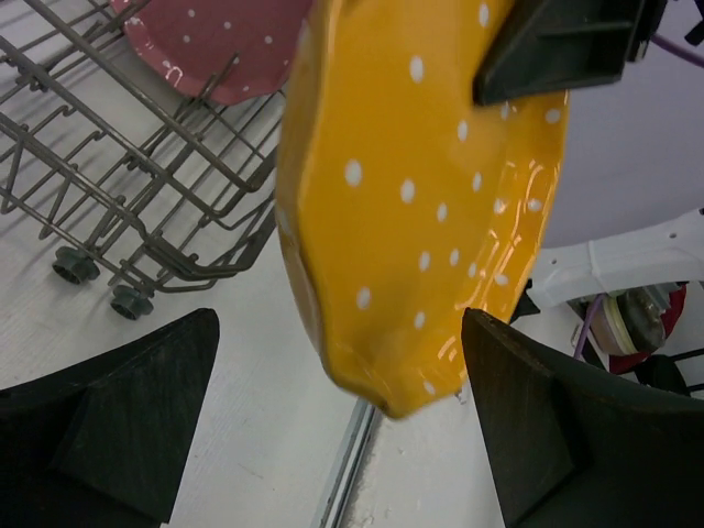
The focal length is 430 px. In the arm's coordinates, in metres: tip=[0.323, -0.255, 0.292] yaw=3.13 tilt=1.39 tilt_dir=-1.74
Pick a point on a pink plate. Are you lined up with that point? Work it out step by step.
Pink plate: pixel (189, 39)
Going straight down, the gripper lands at: (338, 316)
Offset right in the image ~ -0.033 m
Offset up in the image ~ 0.339 m
Image right, in the arm's axes = (cos(yaw), sin(yaw)) = (cos(3.13), sin(3.13)) = (-1.000, 0.012)
Image up, in the arm's axes = (-sin(yaw), cos(yaw)) = (-0.012, -1.000)
Move = offset right * image right + offset up * image up = -0.033 * (-1.000, 0.012) + 0.339 * (-0.012, -1.000) = (0.029, -0.339) m
Target = tip + move = (0.323, -0.255) + (0.029, -0.339) = (0.352, -0.594) m
Distance to move = sqrt(0.029**2 + (-0.339)**2) = 0.340 m
Lined up (within 0.02 m)? 0.340 >= 0.02, so no
